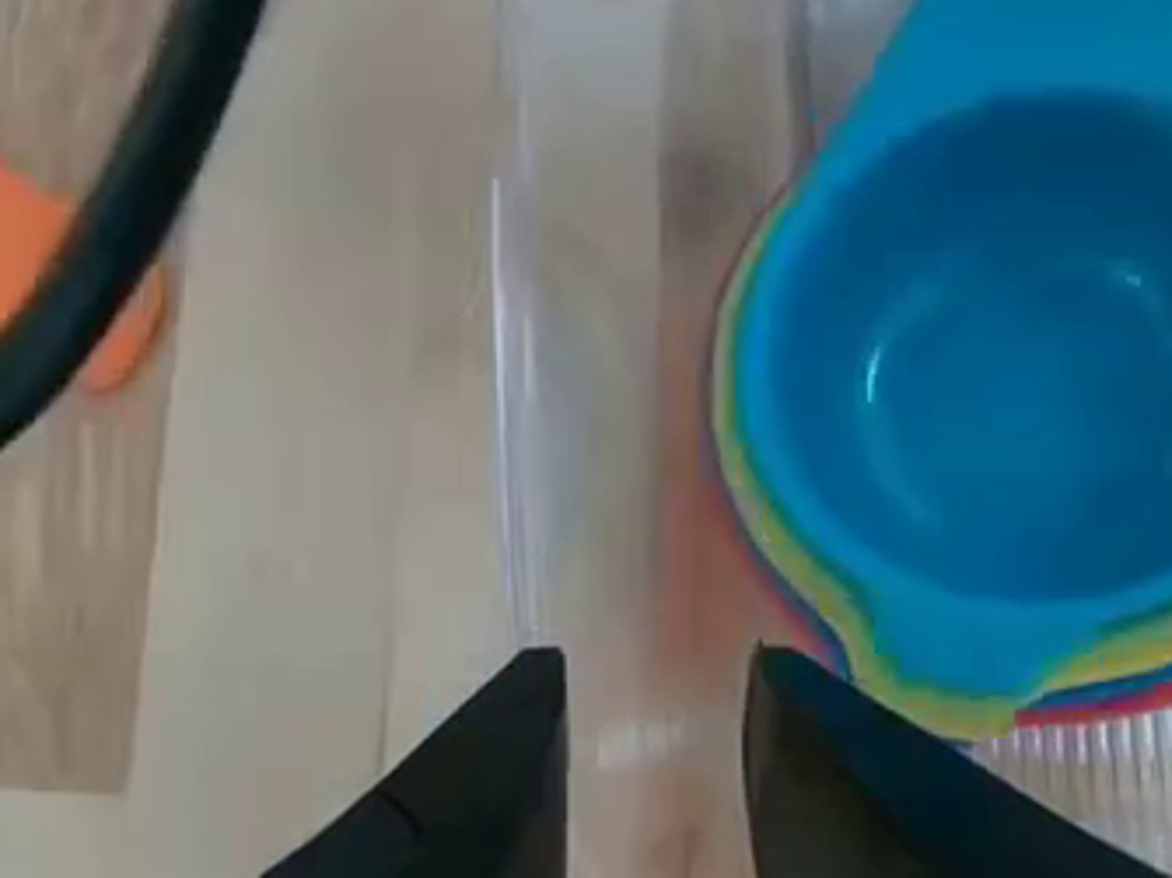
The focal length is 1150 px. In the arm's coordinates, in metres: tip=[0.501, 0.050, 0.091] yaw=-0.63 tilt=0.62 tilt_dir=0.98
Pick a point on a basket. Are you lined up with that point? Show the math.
Basket: at (533, 397)
Going straight down, the gripper lands at: (625, 749)
Error right in the picture ≈ -0.016 m
Error up in the picture ≈ 0.065 m
Picture right, in the arm's axes = (cos(yaw), sin(yaw)) = (cos(-0.63), sin(-0.63)) = (0.808, -0.589)
Picture up, in the arm's axes = (-sin(yaw), cos(yaw)) = (0.589, 0.808)
Move = error right × picture right + error up × picture up = -0.016 × (0.808, -0.589) + 0.065 × (0.589, 0.808) = (0.025, 0.062) m
Target = tip + move = (0.501, 0.050) + (0.025, 0.062) = (0.526, 0.112) m
Length of the move = √(0.025² + 0.062²) = 0.067 m
Lined up (within 0.02 m)? 0.067 ≥ 0.02, so no
